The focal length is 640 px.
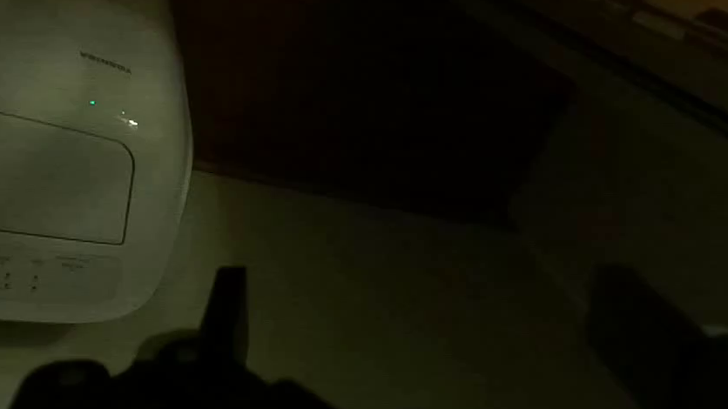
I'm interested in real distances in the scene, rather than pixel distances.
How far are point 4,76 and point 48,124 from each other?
50 millimetres

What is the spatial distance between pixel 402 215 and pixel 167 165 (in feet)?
2.27

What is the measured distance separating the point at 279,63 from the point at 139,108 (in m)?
0.49

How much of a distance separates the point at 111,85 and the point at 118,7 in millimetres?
115

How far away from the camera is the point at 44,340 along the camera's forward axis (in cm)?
63.7

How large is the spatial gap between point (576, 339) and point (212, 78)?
28.34 inches

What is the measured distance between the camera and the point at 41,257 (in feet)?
1.69

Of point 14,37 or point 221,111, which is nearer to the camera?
point 14,37

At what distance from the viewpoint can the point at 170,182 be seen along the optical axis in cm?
57.3

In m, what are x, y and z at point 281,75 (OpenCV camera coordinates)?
(-0.135, -0.210, 1.028)

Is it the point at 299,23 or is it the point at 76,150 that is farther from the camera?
the point at 299,23

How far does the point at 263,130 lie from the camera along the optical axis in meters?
1.07

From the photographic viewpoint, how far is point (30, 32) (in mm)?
520

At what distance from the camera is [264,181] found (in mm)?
1119

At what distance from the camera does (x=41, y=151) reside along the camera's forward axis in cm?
49.3

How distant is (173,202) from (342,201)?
1.964 ft

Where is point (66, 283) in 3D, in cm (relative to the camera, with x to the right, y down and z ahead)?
(-26.1, 6.9, 53.8)

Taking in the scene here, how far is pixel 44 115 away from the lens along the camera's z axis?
49.6 centimetres

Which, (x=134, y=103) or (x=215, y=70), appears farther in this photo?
(x=215, y=70)

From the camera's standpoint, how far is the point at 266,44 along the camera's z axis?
996mm

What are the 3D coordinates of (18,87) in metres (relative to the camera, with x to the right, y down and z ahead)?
(-0.275, -0.094, 0.487)
